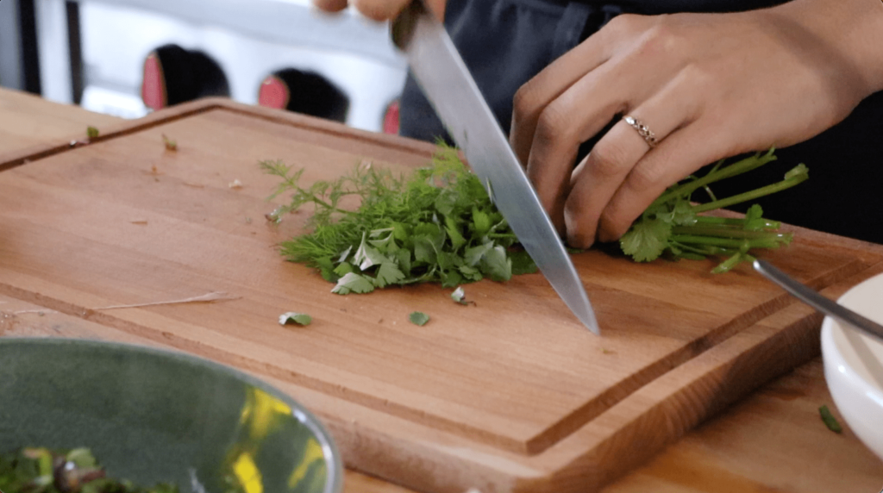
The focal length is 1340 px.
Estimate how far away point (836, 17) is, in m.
0.73
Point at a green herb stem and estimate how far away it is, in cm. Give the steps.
Position in the image: (717, 176)
Edge pixels: (651, 205), (773, 154)
Size in pixels = √((773 − 651)² + (205 − 154)²) = 132 px
True size ≈ 7.0 cm
Depth = focal length × true size ÷ size in pixels = 1340 × 7.0 ÷ 132 = 71.1 cm
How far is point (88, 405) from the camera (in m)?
0.48
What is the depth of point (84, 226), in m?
0.68
